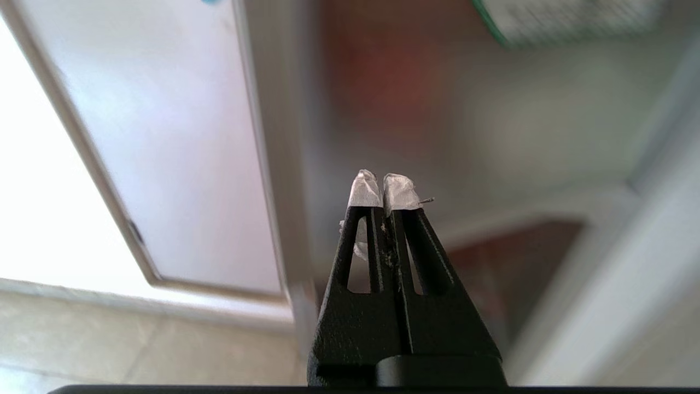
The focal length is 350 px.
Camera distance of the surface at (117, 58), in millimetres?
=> 813
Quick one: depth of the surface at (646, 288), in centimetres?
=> 57.6
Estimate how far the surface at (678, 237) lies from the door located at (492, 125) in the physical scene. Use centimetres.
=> 32.4
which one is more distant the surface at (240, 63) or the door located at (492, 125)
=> surface at (240, 63)
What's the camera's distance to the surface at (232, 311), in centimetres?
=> 139.3
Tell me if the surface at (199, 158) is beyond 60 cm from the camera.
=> Yes.
